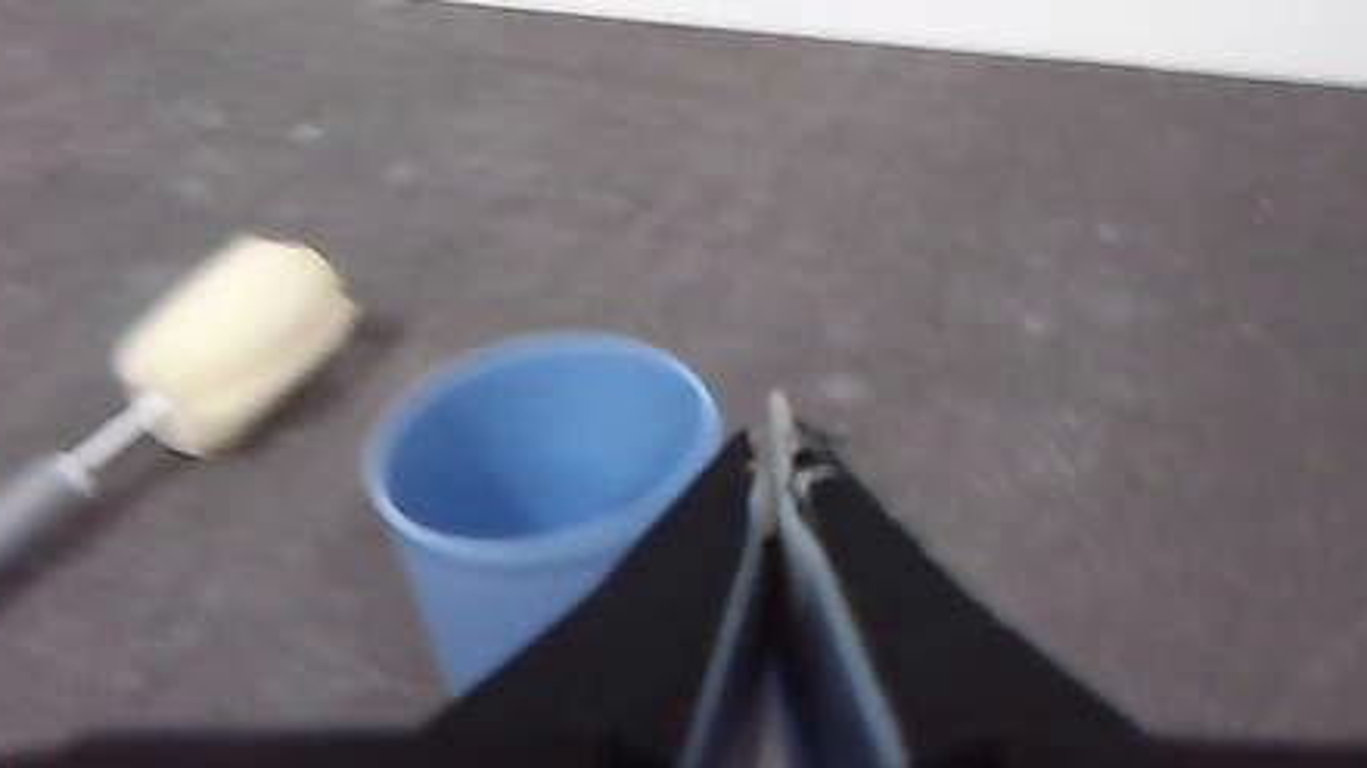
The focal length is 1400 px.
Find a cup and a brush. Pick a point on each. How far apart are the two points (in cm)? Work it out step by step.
Cup: at (532, 499), depth ≈ 36.1 cm
Brush: at (132, 427), depth ≈ 48.2 cm
Difference in the image plane ≈ 15.8 cm
Depth difference = 48.2 - 36.1 = 12.1 cm
Straight-line distance = sqrt(difference in the image plane^2 + depth difference^2) = sqrt(15.8^2 + 12.1^2) = 19.9 cm
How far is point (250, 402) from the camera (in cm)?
48.7
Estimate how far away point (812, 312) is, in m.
0.567
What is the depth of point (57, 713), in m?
0.401
